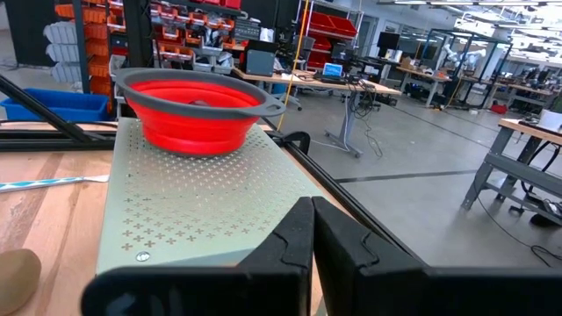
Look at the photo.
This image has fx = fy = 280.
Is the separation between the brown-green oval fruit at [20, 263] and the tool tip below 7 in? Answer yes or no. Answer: No
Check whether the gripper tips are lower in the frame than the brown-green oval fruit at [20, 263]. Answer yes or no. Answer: No
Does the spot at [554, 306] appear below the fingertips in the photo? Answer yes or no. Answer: Yes
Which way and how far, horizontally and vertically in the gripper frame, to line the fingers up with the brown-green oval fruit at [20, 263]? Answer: Left by 11.8 in and down by 6.3 in
